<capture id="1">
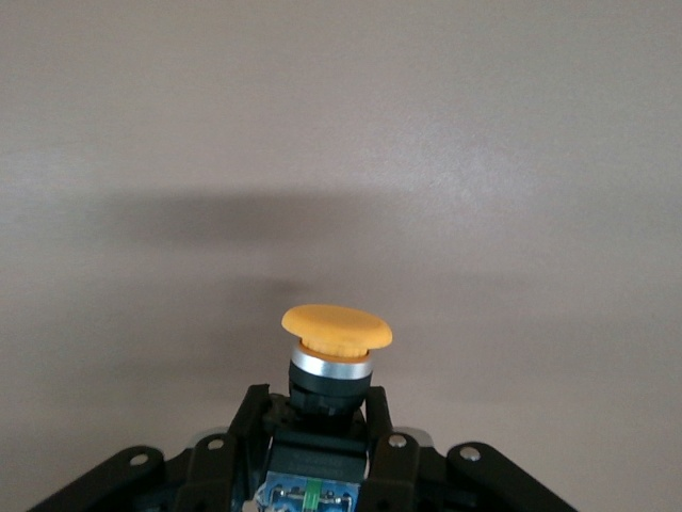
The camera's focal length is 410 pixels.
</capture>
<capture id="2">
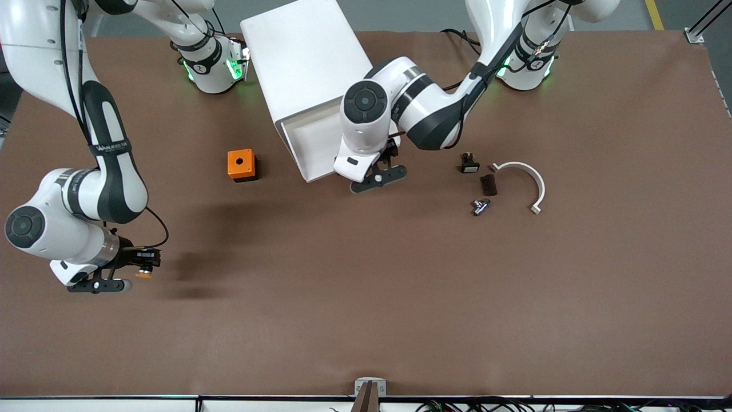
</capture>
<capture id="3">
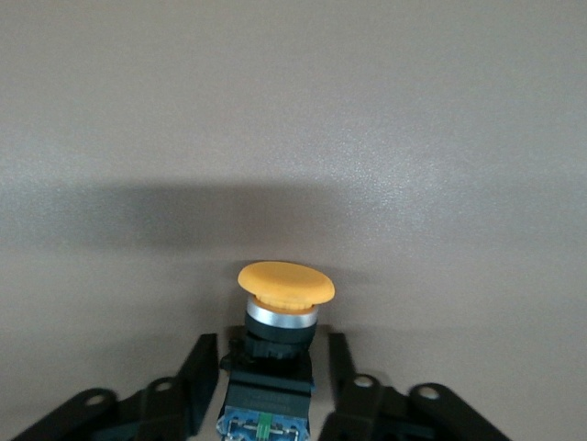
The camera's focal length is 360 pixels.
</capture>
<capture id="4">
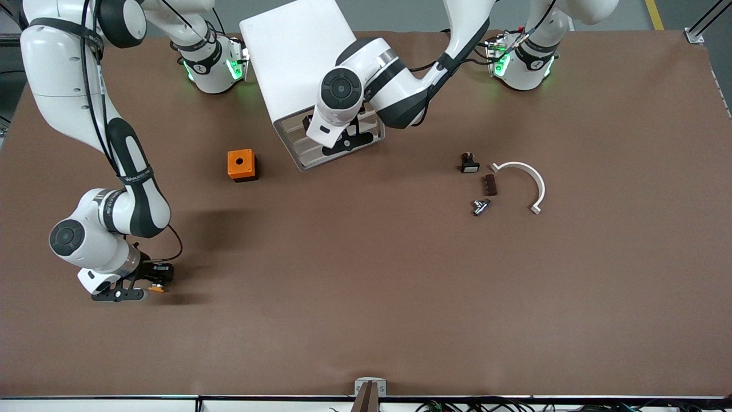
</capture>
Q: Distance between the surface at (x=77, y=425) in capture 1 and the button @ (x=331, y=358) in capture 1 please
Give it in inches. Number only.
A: 8.3
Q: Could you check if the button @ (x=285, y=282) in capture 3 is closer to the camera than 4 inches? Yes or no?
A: no
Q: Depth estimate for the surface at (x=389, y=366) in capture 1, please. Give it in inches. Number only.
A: 9.6
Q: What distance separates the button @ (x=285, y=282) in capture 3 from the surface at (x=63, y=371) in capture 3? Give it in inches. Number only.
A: 4.4
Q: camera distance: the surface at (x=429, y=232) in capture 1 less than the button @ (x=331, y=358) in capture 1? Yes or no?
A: no
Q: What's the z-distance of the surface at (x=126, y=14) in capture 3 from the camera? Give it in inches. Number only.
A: 6.0
